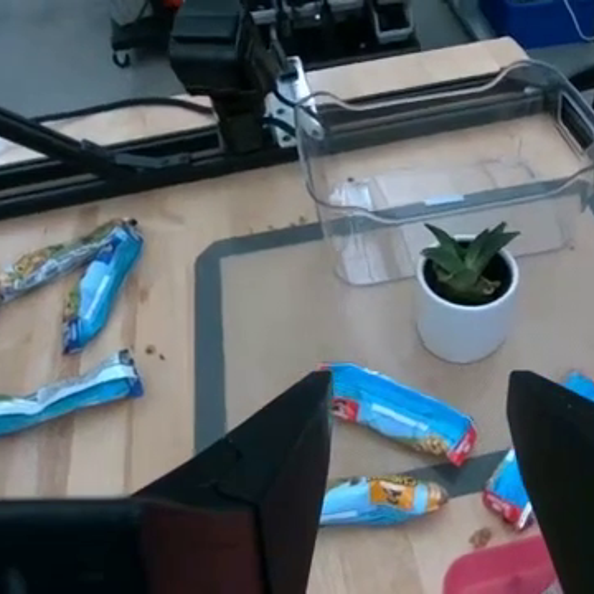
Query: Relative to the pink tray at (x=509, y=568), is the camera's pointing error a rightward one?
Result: no
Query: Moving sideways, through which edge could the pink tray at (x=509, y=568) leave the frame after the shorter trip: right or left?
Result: right
